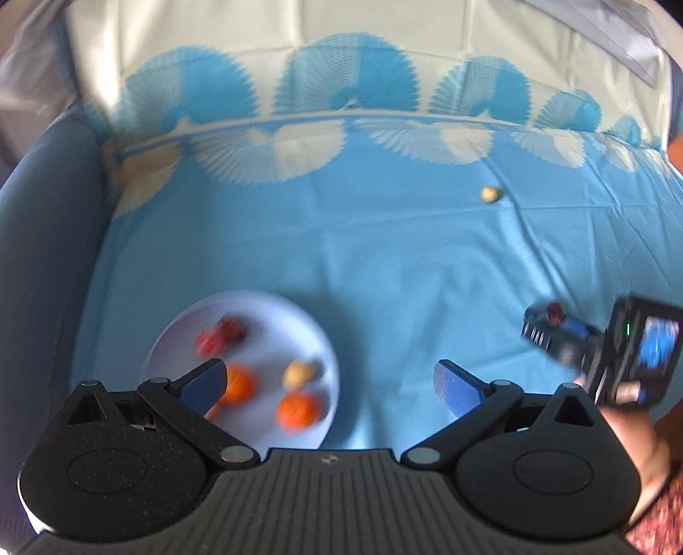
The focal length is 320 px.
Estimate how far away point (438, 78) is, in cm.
47.8
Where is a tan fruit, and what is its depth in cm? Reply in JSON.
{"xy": [299, 374], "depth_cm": 27.9}
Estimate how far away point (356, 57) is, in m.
0.436
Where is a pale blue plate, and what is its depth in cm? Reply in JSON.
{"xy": [252, 316], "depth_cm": 32.0}
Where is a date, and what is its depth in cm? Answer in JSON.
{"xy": [554, 310], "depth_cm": 30.4}
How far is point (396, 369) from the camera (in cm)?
29.9
